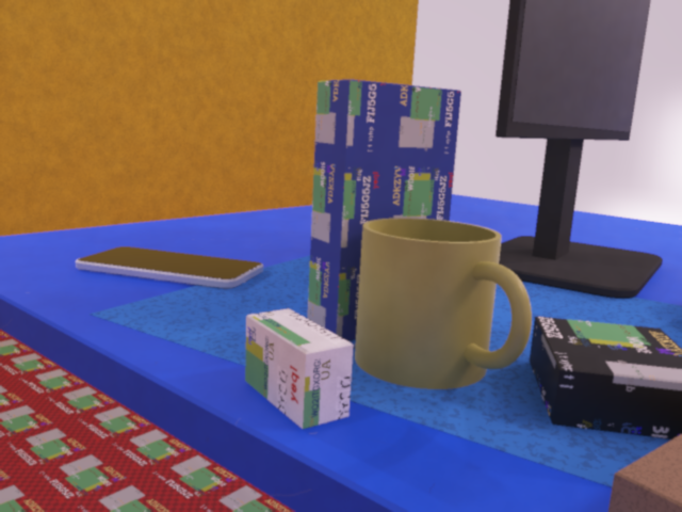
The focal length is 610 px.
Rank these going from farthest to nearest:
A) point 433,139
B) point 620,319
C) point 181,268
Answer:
point 181,268
point 620,319
point 433,139

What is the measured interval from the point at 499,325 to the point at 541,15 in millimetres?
234

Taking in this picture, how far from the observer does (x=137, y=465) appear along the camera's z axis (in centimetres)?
162.6

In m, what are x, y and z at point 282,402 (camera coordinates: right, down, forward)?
(-0.029, 0.072, 0.302)

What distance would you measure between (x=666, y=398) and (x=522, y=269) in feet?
1.030

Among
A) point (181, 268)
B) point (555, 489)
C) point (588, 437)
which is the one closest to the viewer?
point (555, 489)

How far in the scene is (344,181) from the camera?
380 millimetres

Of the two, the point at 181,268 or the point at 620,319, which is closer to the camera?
the point at 620,319

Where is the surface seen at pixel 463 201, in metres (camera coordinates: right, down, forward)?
(0.243, -0.109, 1.221)

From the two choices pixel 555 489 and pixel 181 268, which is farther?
pixel 181 268

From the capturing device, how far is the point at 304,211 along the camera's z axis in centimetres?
96.7

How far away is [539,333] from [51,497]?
1479 mm

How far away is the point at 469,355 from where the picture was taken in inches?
13.30

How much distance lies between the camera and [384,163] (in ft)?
1.290

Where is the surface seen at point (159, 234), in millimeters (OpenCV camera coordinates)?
(-216, -26, 729)

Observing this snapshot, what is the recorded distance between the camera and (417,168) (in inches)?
16.07

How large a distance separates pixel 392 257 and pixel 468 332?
0.195 ft

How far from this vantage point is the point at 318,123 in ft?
1.320

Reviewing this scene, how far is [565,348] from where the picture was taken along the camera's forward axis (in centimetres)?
32.8

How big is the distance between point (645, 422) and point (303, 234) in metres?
0.531

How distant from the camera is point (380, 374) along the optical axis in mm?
350

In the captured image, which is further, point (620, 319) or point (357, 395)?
point (620, 319)

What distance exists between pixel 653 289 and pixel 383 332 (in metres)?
0.375
